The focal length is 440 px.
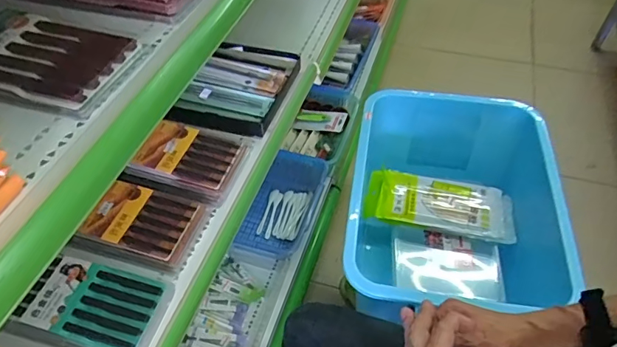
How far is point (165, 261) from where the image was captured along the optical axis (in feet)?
2.12

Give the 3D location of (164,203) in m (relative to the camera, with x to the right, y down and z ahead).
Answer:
(-0.227, 0.047, 0.703)

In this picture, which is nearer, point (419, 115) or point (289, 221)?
point (419, 115)

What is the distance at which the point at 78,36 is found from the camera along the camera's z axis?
46.2 cm

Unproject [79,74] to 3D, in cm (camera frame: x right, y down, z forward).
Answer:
(-21.7, -9.4, 42.1)

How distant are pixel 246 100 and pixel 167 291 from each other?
39.9cm

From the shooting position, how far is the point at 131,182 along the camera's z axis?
725mm

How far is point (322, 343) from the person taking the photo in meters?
0.66

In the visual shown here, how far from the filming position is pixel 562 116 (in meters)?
1.73

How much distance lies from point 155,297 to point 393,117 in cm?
65.8

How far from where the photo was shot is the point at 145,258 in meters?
0.66

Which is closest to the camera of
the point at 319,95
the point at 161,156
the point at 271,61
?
the point at 161,156

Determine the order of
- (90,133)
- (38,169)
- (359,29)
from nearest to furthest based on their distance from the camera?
(38,169), (90,133), (359,29)

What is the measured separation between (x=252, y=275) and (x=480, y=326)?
67.7 cm

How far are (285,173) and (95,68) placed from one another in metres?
0.79

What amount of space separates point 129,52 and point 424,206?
67.9 centimetres

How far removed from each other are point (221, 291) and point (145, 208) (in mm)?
410

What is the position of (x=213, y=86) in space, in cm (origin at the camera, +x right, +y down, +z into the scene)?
(-18.8, -17.3, 88.0)

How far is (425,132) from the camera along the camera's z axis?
1054 mm

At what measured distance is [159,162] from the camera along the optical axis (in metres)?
0.73

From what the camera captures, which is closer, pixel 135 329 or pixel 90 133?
pixel 90 133

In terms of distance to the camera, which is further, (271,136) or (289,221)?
(289,221)

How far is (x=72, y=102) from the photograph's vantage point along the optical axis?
0.40 meters
